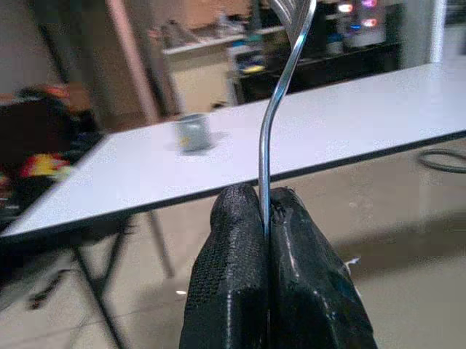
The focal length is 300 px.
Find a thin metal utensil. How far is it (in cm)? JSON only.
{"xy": [292, 17], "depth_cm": 10.5}
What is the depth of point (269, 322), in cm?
6.3
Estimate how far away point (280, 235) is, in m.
0.070
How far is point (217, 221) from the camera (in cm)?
7.7
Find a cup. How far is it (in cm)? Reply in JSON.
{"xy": [193, 130], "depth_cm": 68.9}
